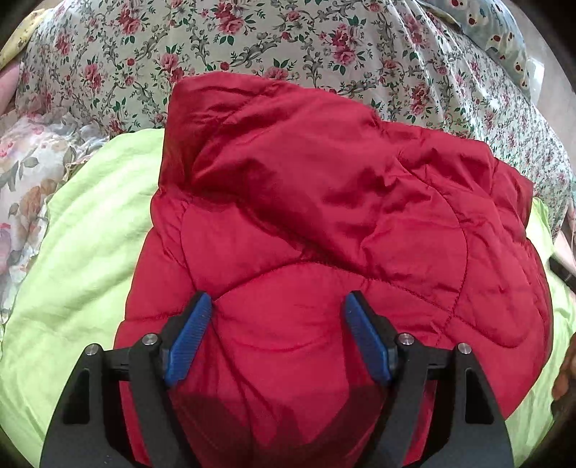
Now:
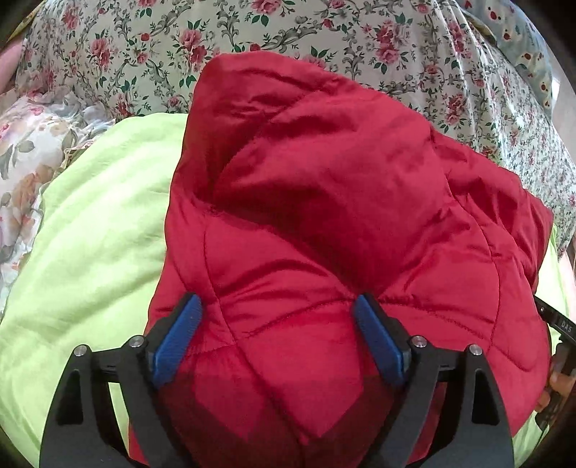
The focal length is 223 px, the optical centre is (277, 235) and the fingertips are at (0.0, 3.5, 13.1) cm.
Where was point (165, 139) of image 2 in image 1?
[152, 152]
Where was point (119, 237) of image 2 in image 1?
[114, 235]
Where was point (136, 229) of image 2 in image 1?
[128, 227]
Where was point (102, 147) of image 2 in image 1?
[99, 161]
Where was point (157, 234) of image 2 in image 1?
[147, 230]
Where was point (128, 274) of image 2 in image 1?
[122, 265]
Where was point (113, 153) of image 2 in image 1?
[108, 166]
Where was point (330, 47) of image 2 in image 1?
[290, 57]
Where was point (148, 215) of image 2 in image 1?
[139, 215]
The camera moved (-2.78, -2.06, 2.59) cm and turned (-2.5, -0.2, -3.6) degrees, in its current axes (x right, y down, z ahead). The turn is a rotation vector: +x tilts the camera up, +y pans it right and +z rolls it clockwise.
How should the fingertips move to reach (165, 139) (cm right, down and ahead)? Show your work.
In image 1: (152, 152)
Lens distortion: too large to triangulate
Depth ≈ 21.1 cm
Right of the camera ≈ -12.7 cm
Down from the camera ≈ -10.8 cm
From the fingertips = (right, down, depth) - fingertips = (-12.7, -10.8, 21.1) - (0.0, 3.5, 13.1) = (-12.7, -14.3, 8.0) cm
Would the fingertips close on that exact spot? no
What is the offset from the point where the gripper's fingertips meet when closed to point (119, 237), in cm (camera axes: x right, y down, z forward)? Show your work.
In image 1: (114, 235)
Lens distortion: too large to triangulate
Depth ≈ 15.9 cm
Right of the camera ≈ -13.8 cm
Down from the camera ≈ 0.1 cm
From the fingertips = (right, down, depth) - fingertips = (-13.8, 0.1, 15.9) - (0.0, 3.5, 13.1) = (-13.8, -3.4, 2.8) cm
Would the fingertips close on that exact spot? no
